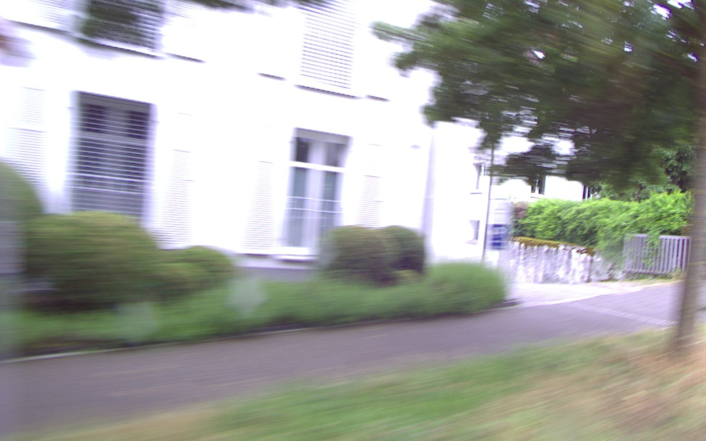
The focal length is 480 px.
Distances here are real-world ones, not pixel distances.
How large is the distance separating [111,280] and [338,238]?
2.99 m

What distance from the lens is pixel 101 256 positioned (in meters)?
5.35

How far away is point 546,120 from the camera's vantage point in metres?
7.14

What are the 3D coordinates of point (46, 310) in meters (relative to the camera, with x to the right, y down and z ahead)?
(-3.51, 1.00, 5.84)

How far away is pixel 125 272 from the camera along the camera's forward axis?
550 cm

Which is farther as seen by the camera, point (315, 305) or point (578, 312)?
point (578, 312)

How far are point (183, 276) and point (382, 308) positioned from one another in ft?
8.29

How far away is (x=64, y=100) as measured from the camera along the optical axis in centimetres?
772

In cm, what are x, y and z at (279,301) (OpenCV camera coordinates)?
(-90, 96, 605)

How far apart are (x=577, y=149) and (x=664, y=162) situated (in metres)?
13.1

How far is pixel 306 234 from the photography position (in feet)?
30.2

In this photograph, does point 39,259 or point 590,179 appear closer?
point 39,259

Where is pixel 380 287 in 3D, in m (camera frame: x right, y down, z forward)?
(0.40, 0.92, 6.93)

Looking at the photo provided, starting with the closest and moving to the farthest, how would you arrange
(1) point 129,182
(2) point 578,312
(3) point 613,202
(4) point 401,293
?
1. (4) point 401,293
2. (2) point 578,312
3. (1) point 129,182
4. (3) point 613,202

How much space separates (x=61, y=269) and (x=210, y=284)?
166cm

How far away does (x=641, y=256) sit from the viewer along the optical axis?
13460mm

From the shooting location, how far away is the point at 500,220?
27.5ft

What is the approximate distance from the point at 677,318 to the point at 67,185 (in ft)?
27.5

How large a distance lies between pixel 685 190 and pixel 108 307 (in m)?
5.99

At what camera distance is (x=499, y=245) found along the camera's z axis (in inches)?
328

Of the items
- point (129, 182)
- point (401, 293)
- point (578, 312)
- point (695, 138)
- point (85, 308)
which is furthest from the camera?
point (129, 182)

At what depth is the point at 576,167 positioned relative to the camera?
6.92m

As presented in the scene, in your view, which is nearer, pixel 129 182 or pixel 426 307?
pixel 426 307
